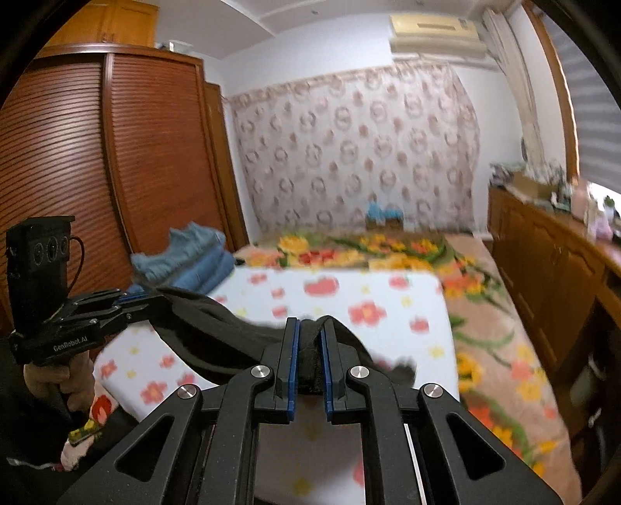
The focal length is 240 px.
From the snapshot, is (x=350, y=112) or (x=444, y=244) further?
(x=350, y=112)

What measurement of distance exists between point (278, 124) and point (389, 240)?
60.18 inches

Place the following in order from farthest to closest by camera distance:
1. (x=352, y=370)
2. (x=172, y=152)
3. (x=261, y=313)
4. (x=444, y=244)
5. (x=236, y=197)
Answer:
(x=236, y=197)
(x=444, y=244)
(x=172, y=152)
(x=261, y=313)
(x=352, y=370)

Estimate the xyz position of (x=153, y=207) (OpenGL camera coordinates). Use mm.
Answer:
(-705, 273, -937)

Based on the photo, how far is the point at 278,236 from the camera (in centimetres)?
168.3

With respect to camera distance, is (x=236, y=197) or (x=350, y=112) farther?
(x=236, y=197)

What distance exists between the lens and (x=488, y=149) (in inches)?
60.33

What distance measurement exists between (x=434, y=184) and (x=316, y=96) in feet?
4.22

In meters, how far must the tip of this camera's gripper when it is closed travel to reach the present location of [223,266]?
0.51

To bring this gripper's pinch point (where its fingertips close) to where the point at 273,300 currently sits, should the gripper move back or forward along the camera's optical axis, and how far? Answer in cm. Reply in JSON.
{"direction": "forward", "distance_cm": 41.3}

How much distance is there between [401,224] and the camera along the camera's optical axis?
1.90m

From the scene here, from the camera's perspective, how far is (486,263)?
3.303ft

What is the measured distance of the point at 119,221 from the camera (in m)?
0.78

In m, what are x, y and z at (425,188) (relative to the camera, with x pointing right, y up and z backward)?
(1.024, 0.678, -1.884)

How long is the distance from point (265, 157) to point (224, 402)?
2.46m

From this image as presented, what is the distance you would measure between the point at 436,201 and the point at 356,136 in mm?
899

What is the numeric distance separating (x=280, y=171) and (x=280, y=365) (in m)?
2.38

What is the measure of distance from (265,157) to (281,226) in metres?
0.73

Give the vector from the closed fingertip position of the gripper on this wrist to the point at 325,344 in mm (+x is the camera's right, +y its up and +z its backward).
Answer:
(6, 5, 33)

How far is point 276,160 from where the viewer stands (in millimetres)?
2203

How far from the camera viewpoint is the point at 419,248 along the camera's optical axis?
1279 millimetres

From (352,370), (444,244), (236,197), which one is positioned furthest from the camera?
(236,197)

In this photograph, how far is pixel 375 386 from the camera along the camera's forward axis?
0.07 meters

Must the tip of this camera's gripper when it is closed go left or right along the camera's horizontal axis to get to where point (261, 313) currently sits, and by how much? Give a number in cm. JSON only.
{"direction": "left", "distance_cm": 9.9}

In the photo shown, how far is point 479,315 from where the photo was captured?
0.68 metres

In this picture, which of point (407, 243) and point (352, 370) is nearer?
point (352, 370)

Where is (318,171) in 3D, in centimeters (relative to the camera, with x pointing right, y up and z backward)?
(9.7, 87.2, -213.8)
